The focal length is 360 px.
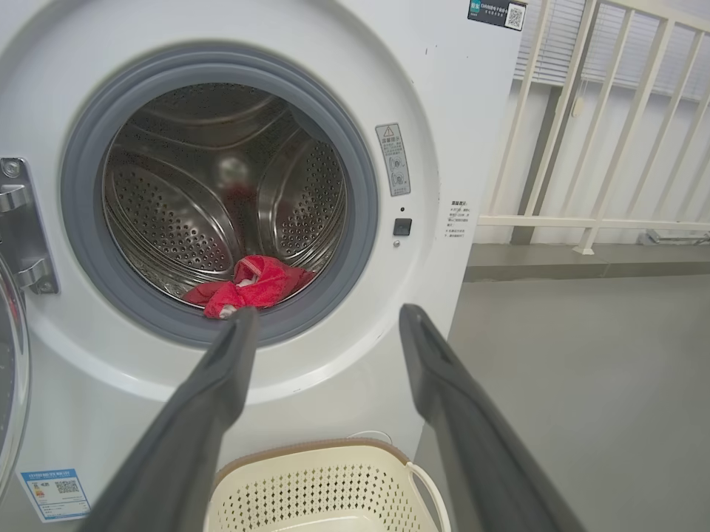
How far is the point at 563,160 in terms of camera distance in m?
1.575

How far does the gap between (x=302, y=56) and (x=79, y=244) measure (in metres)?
0.284

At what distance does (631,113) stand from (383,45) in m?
1.610

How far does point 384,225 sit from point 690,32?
1.768m

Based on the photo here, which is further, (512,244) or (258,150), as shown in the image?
(512,244)

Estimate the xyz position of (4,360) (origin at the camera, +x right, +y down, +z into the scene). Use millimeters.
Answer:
(-234, 63, 220)

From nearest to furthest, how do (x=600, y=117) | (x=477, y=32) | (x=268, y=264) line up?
1. (x=477, y=32)
2. (x=268, y=264)
3. (x=600, y=117)

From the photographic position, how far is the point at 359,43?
33.6 cm

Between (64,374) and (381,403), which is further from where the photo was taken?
(381,403)

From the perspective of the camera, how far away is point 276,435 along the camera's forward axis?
499 mm

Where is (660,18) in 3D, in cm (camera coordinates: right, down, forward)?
(109.9, -89.1, 130.7)

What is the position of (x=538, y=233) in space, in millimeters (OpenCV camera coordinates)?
(860, -150, 1765)

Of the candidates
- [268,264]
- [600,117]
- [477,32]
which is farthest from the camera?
[600,117]

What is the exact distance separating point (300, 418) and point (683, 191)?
2.107 metres

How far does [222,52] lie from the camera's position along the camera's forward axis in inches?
12.09

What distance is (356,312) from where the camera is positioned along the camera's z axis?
0.476 metres

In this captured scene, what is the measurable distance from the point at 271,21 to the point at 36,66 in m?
0.201

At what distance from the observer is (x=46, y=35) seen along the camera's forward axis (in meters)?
0.263

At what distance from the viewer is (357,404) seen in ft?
1.713

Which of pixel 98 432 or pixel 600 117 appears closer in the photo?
pixel 98 432

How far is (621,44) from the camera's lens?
1.291 meters

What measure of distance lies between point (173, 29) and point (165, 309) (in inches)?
11.61

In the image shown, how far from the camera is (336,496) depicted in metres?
0.539
